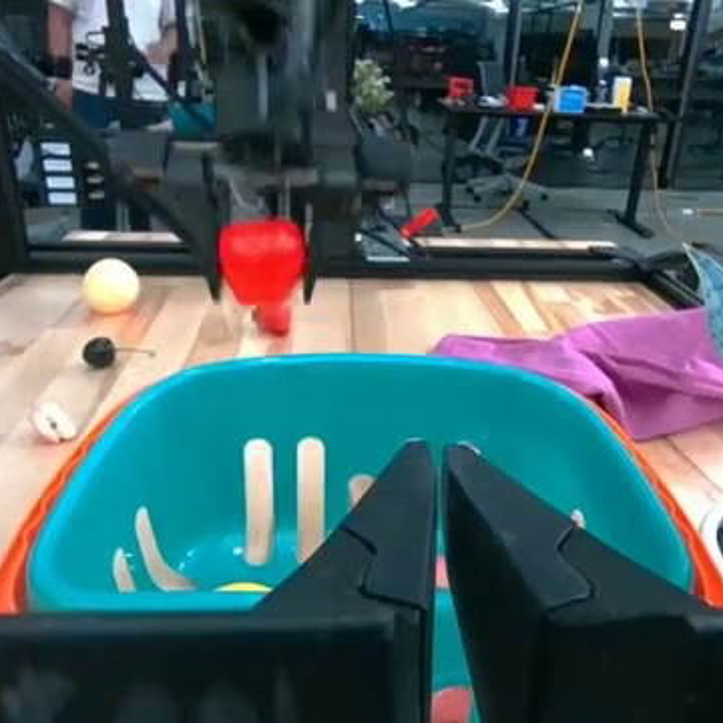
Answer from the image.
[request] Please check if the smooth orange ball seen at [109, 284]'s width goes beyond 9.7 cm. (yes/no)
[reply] no
